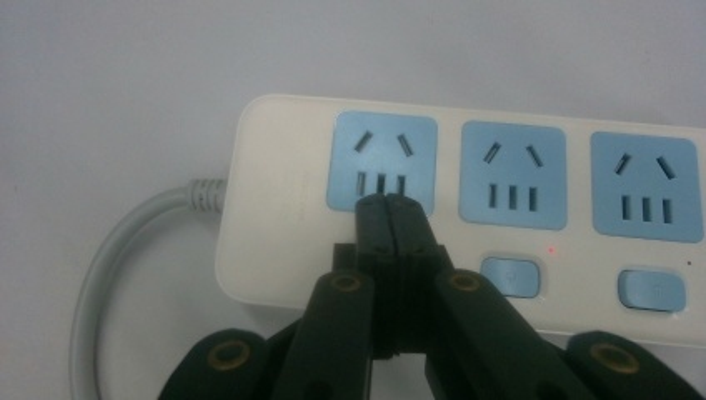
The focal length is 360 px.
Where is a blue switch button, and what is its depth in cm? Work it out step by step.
Position in the image: (650, 289)
Edges: (618, 290), (685, 290)
Size in pixels = 685 - 618 = 67 px
True size ~ 1.9 cm
Distance from the camera = focal length * true size / size in pixels = 360 * 1.9 / 67 = 10.2 cm
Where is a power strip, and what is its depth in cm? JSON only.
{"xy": [561, 204], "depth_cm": 11.4}
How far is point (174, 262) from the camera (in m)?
0.143
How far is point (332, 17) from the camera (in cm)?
16.4
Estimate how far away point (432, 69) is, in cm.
15.8
